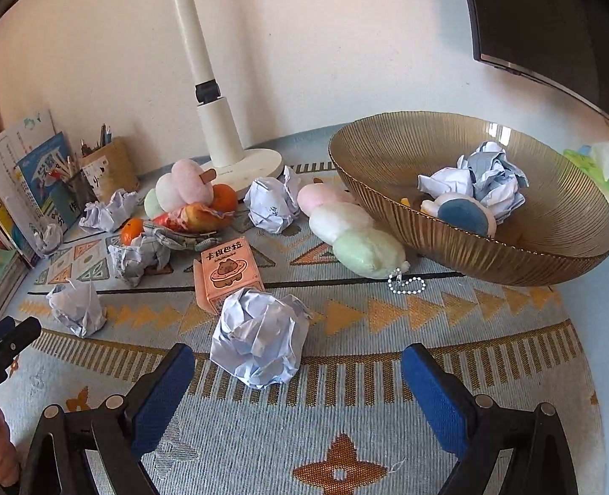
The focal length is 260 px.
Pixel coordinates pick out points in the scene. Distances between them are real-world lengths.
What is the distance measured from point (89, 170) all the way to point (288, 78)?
37.8 cm

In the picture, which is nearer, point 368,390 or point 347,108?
point 368,390

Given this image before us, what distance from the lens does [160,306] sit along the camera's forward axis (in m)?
0.192

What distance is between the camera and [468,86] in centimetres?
30.6

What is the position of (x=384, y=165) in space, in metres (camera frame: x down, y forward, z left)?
(-0.090, 0.265, -0.086)

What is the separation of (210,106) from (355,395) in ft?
1.170

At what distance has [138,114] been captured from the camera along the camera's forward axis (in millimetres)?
370

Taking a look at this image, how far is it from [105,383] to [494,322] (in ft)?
0.941

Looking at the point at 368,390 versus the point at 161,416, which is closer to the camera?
the point at 161,416

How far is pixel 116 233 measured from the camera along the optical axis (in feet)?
1.035

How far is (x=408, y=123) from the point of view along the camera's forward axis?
27.3 cm

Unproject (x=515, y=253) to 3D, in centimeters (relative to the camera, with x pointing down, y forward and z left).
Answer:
(0.0, 8.9, -9.4)

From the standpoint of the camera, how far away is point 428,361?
85mm

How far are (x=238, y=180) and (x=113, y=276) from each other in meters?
0.189

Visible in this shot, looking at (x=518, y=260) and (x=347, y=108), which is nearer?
(x=518, y=260)

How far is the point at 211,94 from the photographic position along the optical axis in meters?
0.297

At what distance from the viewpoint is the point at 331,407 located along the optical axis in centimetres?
11.8
